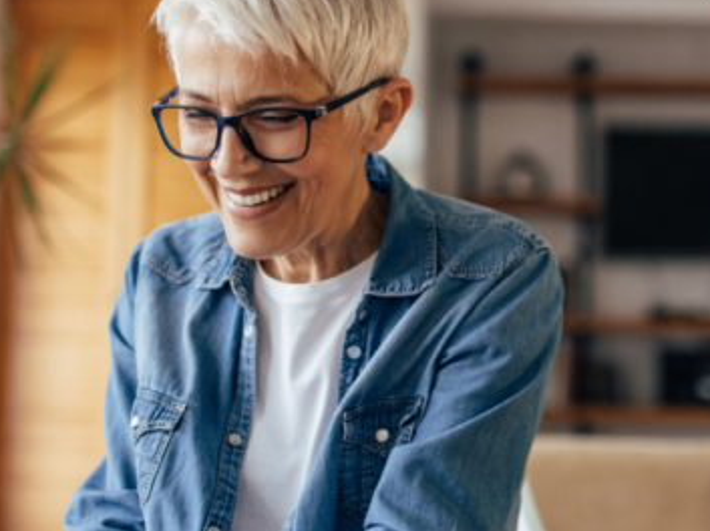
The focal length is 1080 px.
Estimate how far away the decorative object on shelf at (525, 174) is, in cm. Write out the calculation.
Endpoints: (493, 184), (550, 184)
Actual span: about 28.7 cm
Span in the image = 550 - 493 = 57 px
Depth = focal length * actual span / span in the image = 1080 * 28.7 / 57 = 543.8 cm
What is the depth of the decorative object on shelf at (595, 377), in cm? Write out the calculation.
Endpoints: (573, 383), (623, 383)
Actual span: about 24.7 cm
Span in the image = 623 - 573 = 50 px
Depth = focal length * actual span / span in the image = 1080 * 24.7 / 50 = 533.5 cm
